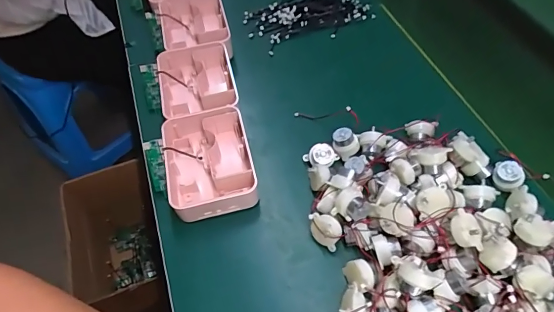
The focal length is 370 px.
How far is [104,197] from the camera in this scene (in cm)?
103.6

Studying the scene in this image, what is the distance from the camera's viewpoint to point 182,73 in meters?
0.552

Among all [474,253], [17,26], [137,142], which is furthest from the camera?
[137,142]

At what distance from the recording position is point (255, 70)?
0.566 m

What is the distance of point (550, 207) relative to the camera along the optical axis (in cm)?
43.2

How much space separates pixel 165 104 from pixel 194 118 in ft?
0.268

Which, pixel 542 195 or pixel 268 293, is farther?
pixel 542 195

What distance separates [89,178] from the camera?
0.952 metres

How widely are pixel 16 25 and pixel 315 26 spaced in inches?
26.16

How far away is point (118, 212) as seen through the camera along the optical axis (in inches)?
43.11

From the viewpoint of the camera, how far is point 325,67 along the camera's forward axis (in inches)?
22.78

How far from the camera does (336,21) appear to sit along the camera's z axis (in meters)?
0.614

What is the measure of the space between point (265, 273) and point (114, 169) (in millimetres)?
685

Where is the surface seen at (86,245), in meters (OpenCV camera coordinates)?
(-0.581, 0.274, 1.144)

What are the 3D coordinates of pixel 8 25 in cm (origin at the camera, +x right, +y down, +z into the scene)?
(-58.3, -28.4, 81.4)

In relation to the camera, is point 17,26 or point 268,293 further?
point 17,26

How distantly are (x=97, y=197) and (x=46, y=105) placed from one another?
0.286 m

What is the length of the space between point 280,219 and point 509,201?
26.0cm

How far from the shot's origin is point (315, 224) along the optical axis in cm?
40.0

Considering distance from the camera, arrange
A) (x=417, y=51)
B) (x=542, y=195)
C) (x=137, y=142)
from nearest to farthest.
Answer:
(x=542, y=195) < (x=417, y=51) < (x=137, y=142)

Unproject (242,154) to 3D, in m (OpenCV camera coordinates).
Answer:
(-0.045, -0.002, 0.485)

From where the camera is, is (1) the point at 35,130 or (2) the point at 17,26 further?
(1) the point at 35,130

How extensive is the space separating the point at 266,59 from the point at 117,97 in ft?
2.586
